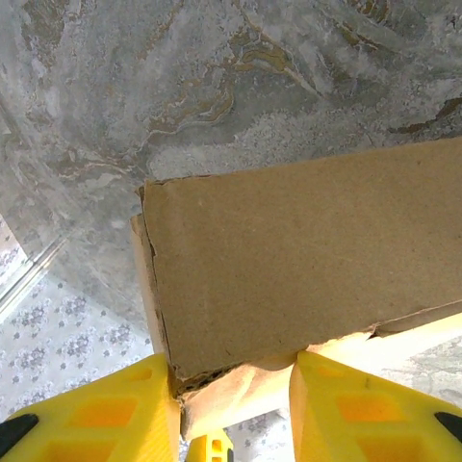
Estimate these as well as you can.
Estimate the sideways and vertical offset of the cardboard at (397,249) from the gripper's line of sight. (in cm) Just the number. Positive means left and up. (-4.2, +2.6)
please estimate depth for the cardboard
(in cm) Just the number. 9.7
